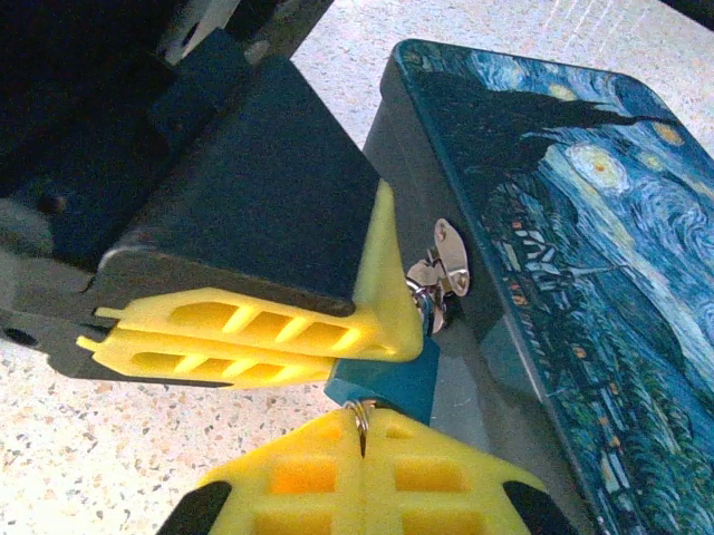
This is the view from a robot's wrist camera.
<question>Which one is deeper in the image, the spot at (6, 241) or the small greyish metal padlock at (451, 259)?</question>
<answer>small greyish metal padlock at (451, 259)</answer>
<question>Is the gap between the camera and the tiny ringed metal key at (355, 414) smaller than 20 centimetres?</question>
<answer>yes</answer>
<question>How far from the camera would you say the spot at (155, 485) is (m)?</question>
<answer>0.154</answer>
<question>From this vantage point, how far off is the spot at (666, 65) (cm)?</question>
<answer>35.0</answer>
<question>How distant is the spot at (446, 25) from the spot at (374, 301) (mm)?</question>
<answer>335</answer>
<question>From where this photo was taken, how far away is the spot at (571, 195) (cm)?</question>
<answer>13.8</answer>
